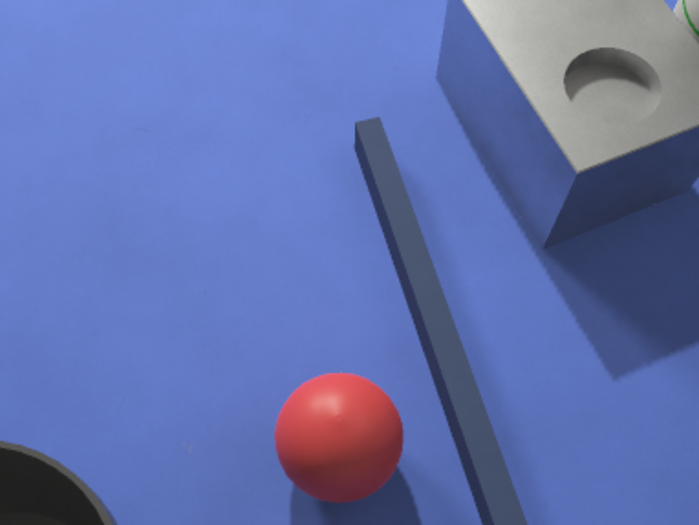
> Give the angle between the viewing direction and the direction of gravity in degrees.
29
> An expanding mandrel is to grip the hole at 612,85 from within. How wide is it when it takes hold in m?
0.03
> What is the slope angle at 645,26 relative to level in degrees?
0
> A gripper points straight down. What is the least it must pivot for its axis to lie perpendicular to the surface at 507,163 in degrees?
90
